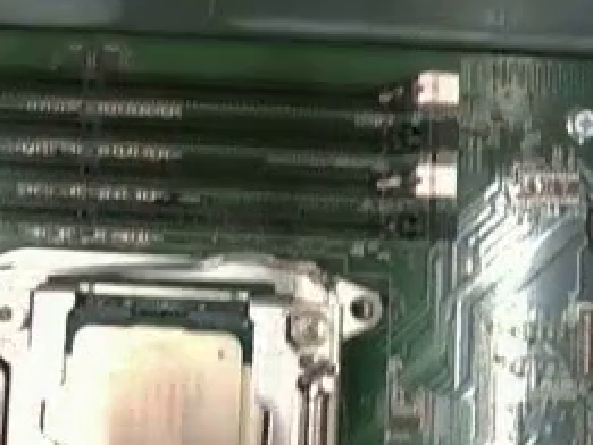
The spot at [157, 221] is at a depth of 20.9cm.
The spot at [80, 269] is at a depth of 20.5cm.
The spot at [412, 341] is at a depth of 21.7cm.
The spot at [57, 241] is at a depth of 20.6cm.
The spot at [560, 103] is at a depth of 22.6cm.
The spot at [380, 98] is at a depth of 21.5cm.
